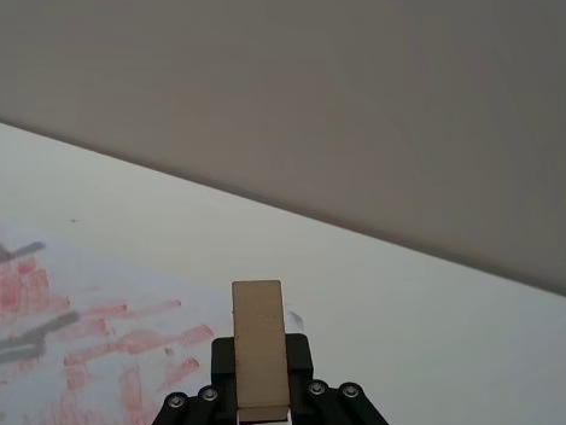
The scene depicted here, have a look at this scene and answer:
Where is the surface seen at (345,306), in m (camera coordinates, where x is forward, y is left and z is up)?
(0.337, -0.044, -0.066)

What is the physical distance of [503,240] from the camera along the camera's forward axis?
384 mm

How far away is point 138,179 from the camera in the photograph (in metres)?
0.425

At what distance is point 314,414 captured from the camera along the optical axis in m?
0.142

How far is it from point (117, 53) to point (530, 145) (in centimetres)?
32.3

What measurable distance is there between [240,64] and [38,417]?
0.895 ft

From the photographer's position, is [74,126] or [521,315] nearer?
[521,315]

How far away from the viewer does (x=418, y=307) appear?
344 millimetres

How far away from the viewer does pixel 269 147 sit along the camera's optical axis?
0.403 m

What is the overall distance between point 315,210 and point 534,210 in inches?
6.65

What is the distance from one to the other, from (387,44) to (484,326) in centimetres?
20.5

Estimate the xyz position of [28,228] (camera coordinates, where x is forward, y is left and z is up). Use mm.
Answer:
(360, 201, -13)

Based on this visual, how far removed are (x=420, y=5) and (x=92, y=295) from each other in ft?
0.946

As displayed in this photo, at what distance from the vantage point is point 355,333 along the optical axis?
0.319 m

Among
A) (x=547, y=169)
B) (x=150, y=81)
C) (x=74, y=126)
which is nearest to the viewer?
(x=547, y=169)

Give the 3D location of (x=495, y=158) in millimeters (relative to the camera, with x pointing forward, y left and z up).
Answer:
(352, -152, 38)

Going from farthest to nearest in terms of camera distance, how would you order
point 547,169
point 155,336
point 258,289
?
point 547,169 → point 155,336 → point 258,289

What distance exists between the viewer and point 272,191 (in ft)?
1.400

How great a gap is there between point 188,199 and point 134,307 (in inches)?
4.84

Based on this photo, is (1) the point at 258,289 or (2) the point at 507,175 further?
(2) the point at 507,175

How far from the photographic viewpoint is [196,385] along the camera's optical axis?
0.276 metres

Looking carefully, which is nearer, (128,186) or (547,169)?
(547,169)

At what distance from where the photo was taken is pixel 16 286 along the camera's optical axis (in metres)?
0.318
